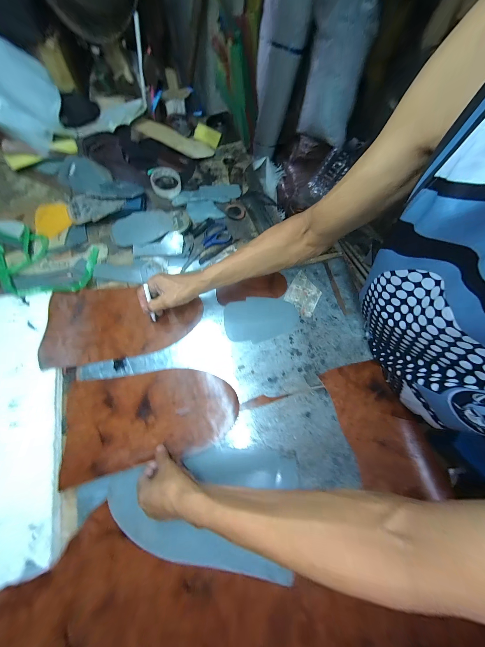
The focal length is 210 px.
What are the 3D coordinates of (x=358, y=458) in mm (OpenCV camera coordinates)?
(213, 248, 380)

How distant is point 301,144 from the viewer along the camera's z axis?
1.54m

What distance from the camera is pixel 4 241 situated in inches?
20.96

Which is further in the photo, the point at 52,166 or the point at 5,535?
the point at 52,166

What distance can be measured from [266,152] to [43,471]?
225.6 cm

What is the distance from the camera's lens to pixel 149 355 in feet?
1.46

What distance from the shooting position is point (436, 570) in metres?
0.15

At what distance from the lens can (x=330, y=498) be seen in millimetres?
220

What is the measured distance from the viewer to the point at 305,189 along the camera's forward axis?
146.3 centimetres

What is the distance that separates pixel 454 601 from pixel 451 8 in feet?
6.16

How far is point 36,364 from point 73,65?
3.130ft

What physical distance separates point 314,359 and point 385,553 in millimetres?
294

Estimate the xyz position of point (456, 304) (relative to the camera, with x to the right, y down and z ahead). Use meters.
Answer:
(0.203, -0.018, 0.197)

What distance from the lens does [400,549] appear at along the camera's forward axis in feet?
0.56

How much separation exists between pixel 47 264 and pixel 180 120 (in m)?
0.65

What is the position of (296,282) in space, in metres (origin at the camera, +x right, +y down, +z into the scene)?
(0.129, -0.098, 0.492)

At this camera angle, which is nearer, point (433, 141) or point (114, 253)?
point (433, 141)

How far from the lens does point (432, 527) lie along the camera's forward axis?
16.7cm

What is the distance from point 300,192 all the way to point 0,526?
187.6 centimetres

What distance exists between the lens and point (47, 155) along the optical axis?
620mm

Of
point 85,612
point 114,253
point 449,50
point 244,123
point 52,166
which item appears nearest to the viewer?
point 449,50

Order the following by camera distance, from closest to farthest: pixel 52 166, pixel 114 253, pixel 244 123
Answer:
1. pixel 114 253
2. pixel 52 166
3. pixel 244 123

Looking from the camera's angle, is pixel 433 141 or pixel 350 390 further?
pixel 350 390
